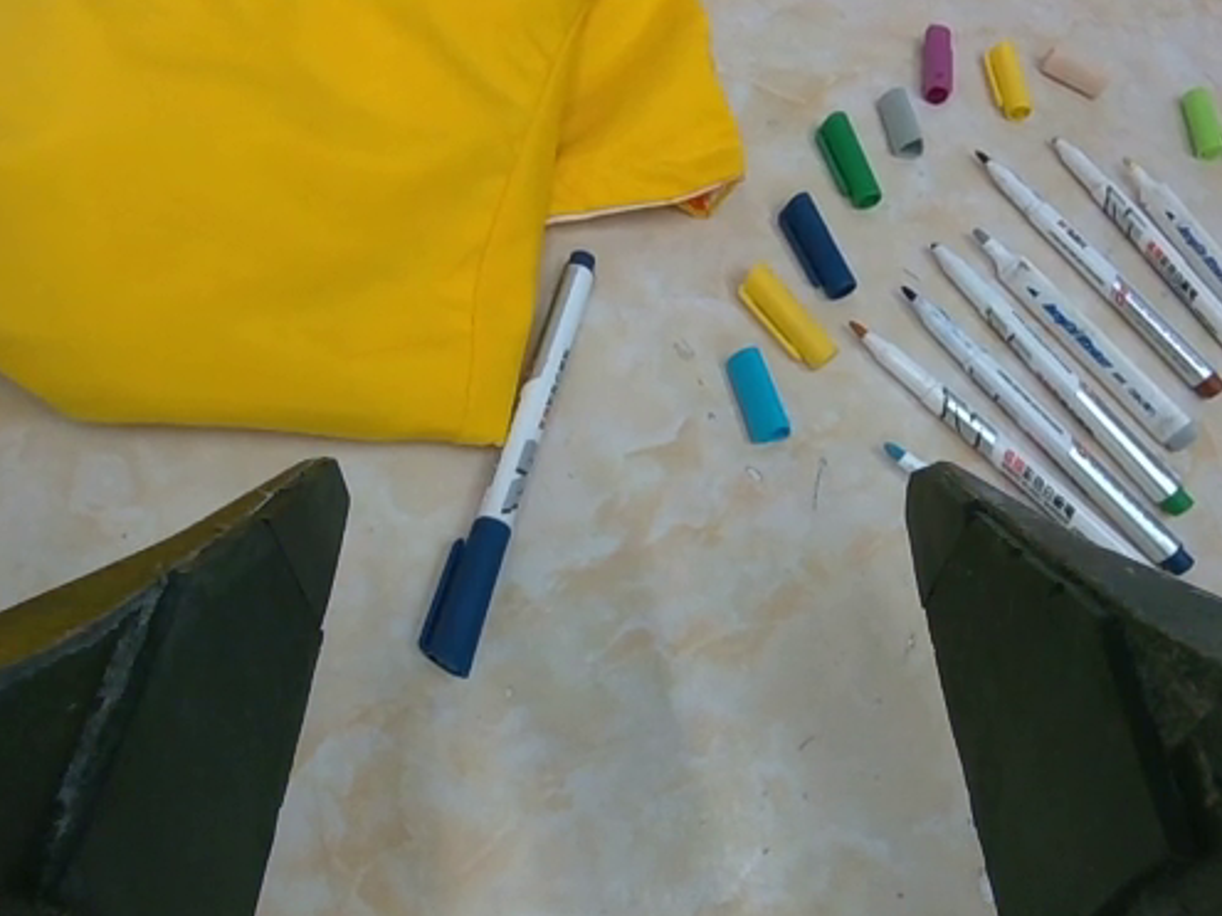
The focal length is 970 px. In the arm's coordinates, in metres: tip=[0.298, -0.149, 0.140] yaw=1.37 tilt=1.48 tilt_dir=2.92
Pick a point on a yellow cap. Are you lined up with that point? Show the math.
Yellow cap: at (766, 295)
Going straight down, the gripper lands at: (504, 702)
Error right in the picture ~ 0.077 m
Error up in the picture ~ 0.138 m
Picture right, in the arm's axes = (cos(yaw), sin(yaw)) = (cos(1.37), sin(1.37)) = (0.199, 0.980)
Picture up, in the arm's axes = (-sin(yaw), cos(yaw)) = (-0.980, 0.199)
Move = error right * picture right + error up * picture up = 0.077 * (0.199, 0.980) + 0.138 * (-0.980, 0.199) = (-0.120, 0.103) m
Goal = tip + move = (0.298, -0.149) + (-0.120, 0.103) = (0.178, -0.046) m
Length of the move = sqrt((-0.120)**2 + 0.103**2) = 0.158 m
Lined up (within 0.02 m)? 0.158 >= 0.02, so no
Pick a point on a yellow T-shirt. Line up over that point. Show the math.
Yellow T-shirt: at (223, 72)
Going straight down, the gripper lands at: (504, 702)
Error right in the picture ~ -0.097 m
Error up in the picture ~ 0.141 m
Picture right, in the arm's axes = (cos(yaw), sin(yaw)) = (cos(1.37), sin(1.37)) = (0.199, 0.980)
Picture up, in the arm's axes = (-sin(yaw), cos(yaw)) = (-0.980, 0.199)
Move = error right * picture right + error up * picture up = -0.097 * (0.199, 0.980) + 0.141 * (-0.980, 0.199) = (-0.157, -0.067) m
Goal = tip + move = (0.298, -0.149) + (-0.157, -0.067) = (0.141, -0.216) m
Length of the move = sqrt((-0.157)**2 + (-0.067)**2) = 0.171 m
Lined up before moving (within 0.02 m)? 0.171 >= 0.02, so no
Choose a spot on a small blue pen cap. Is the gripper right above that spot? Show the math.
Small blue pen cap: at (803, 228)
Going straight down, the gripper lands at: (504, 702)
Error right in the picture ~ 0.094 m
Error up in the picture ~ 0.172 m
Picture right, in the arm's axes = (cos(yaw), sin(yaw)) = (cos(1.37), sin(1.37)) = (0.199, 0.980)
Picture up, in the arm's axes = (-sin(yaw), cos(yaw)) = (-0.980, 0.199)
Move = error right * picture right + error up * picture up = 0.094 * (0.199, 0.980) + 0.172 * (-0.980, 0.199) = (-0.150, 0.126) m
Goal = tip + move = (0.298, -0.149) + (-0.150, 0.126) = (0.148, -0.023) m
Length of the move = sqrt((-0.150)**2 + 0.126**2) = 0.196 m
Lined up (within 0.02 m)? 0.196 >= 0.02, so no
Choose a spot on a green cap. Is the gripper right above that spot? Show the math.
Green cap: at (838, 139)
Going straight down, the gripper lands at: (504, 702)
Error right in the picture ~ 0.112 m
Error up in the picture ~ 0.222 m
Picture right, in the arm's axes = (cos(yaw), sin(yaw)) = (cos(1.37), sin(1.37)) = (0.199, 0.980)
Picture up, in the arm's axes = (-sin(yaw), cos(yaw)) = (-0.980, 0.199)
Move = error right * picture right + error up * picture up = 0.112 * (0.199, 0.980) + 0.222 * (-0.980, 0.199) = (-0.195, 0.154) m
Goal = tip + move = (0.298, -0.149) + (-0.195, 0.154) = (0.103, 0.005) m
Length of the move = sqrt((-0.195)**2 + 0.154**2) = 0.248 m
Lined up (within 0.02 m)? 0.248 >= 0.02, so no
